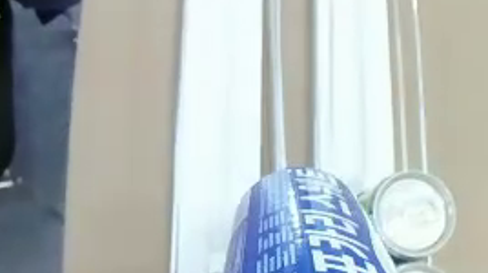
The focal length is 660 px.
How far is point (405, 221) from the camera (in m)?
0.41
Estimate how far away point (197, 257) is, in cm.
52.0
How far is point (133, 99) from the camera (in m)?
0.54
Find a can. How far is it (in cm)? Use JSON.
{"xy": [414, 206], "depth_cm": 40.9}
